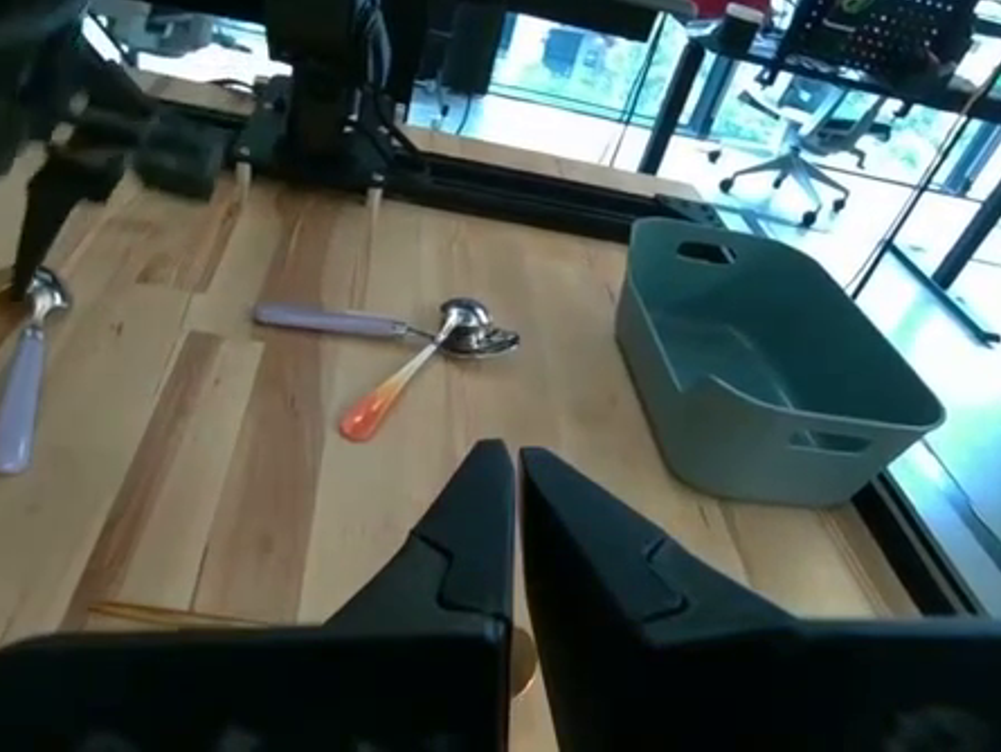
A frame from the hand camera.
- With the gripper opened to 5 in, will the smooth teal plastic bin fit between the fingers?
- no
- How far away from the viewer does the smooth teal plastic bin sit?
- 15.0 in
